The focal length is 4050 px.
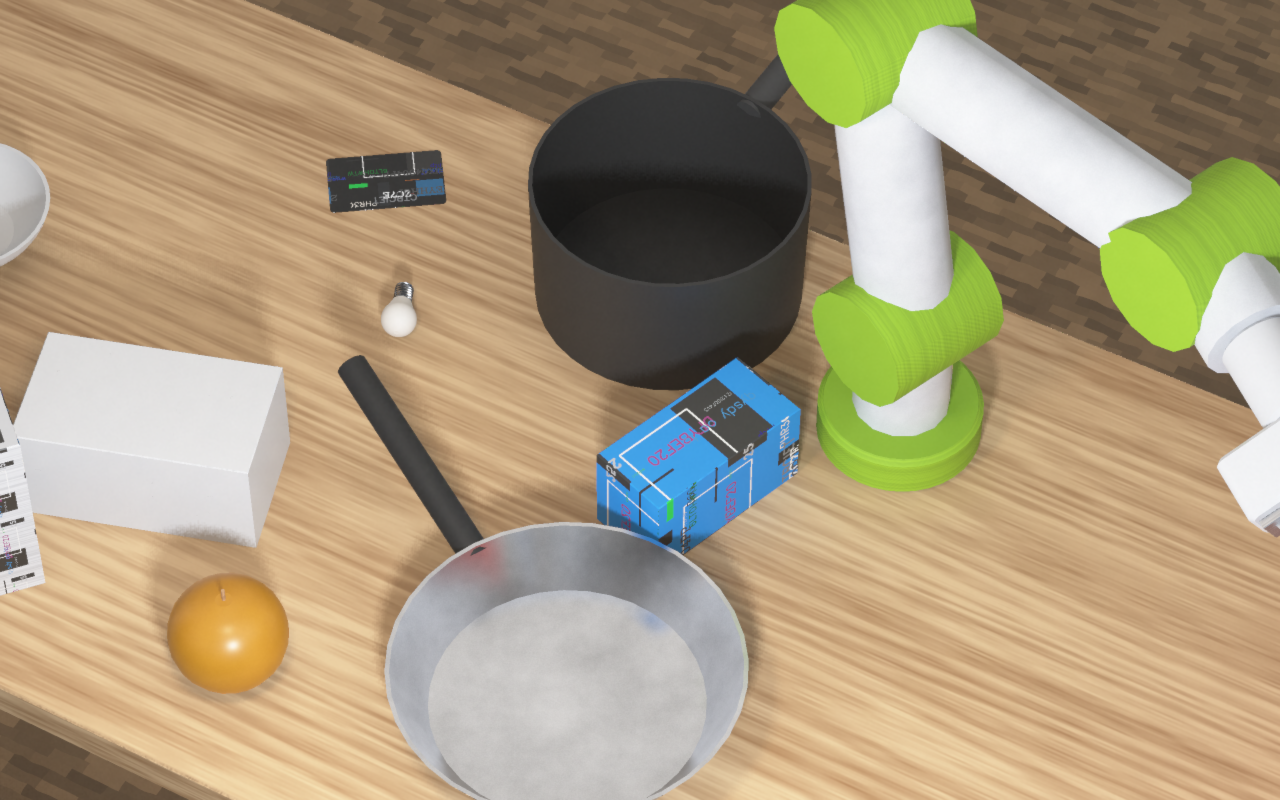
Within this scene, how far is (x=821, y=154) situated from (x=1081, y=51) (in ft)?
1.023

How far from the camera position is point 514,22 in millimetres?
4244

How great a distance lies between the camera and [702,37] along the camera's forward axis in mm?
4231

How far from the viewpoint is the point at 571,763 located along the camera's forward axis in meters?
2.670

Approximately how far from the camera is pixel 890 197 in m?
2.650

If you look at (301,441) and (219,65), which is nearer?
(301,441)

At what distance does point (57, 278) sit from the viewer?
2.944m

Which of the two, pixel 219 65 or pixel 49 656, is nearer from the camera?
pixel 49 656

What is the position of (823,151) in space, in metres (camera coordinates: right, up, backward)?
(0.187, 0.253, -4.128)

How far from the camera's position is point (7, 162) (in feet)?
9.781

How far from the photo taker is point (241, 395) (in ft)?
9.076

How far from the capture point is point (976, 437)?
282.2 centimetres

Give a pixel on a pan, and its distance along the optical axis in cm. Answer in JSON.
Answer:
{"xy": [554, 649], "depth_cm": 272.9}

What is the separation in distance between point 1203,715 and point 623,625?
0.393 m

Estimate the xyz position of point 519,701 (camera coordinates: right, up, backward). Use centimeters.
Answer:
(-8.0, -20.1, -270.1)

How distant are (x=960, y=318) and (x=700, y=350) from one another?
210 mm

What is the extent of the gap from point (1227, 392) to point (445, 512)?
4.515 feet

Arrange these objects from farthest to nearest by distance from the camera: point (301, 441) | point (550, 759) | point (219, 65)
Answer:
point (219, 65)
point (301, 441)
point (550, 759)
